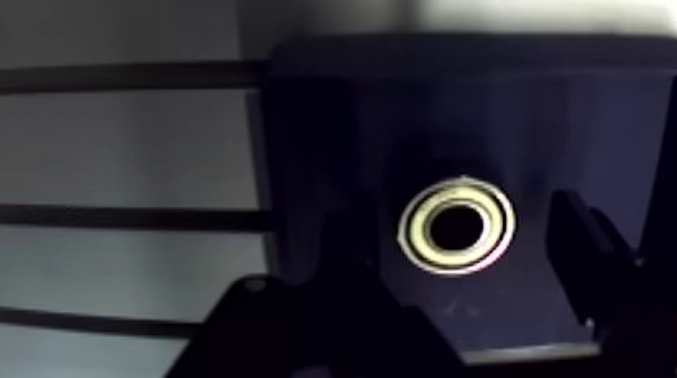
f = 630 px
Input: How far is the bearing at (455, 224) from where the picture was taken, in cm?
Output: About 18.3cm.
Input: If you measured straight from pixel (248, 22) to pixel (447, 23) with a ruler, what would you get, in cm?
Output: About 5.5cm.
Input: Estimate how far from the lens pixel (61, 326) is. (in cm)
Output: About 23.1cm.
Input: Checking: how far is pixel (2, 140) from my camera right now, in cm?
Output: About 18.8cm.
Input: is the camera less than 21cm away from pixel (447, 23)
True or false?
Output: True.
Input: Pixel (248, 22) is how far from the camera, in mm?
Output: About 168mm.
